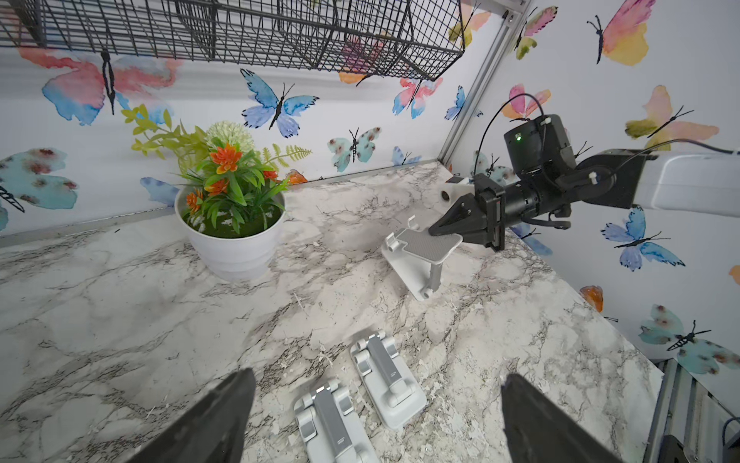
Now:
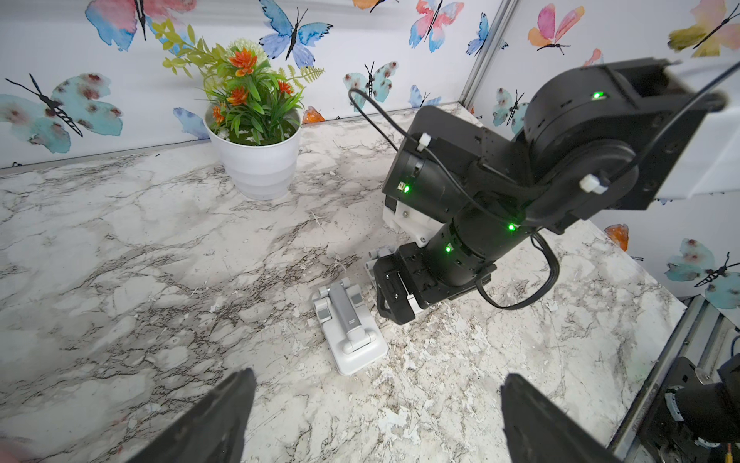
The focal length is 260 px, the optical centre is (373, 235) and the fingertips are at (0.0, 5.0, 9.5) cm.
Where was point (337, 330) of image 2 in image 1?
[324, 450]
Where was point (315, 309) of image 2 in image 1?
[297, 422]
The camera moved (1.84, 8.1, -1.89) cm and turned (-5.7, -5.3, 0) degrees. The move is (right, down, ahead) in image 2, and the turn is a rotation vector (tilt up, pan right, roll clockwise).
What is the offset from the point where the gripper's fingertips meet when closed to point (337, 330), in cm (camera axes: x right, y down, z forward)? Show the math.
Same point in image 1: (324, 450)
Lens distortion: small
With the camera's turn undone = (324, 450) rotated by (5.7, 5.3, 0) degrees = (351, 407)
Disparity in y = 407 - 330 = 77 px
Pixels from centre = 407 - 235 = 172 px
Depth = (focal length * move down - pixels from centre * move ahead) / disparity = (260 * 8.1 - 172 * (-1.89)) / 77 = (2106 - (-325.08)) / 77 = 2431.08 / 77 = 31.6 cm
Right of the camera: about -4.4 cm
Down from the camera: about 10.8 cm
Offset = (right, down, depth) - fingertips = (-4.4, 10.8, 31.6) - (0.0, 5.0, 9.5) = (-4.4, 5.8, 22.1) cm
Would the fingertips close on that exact spot? no
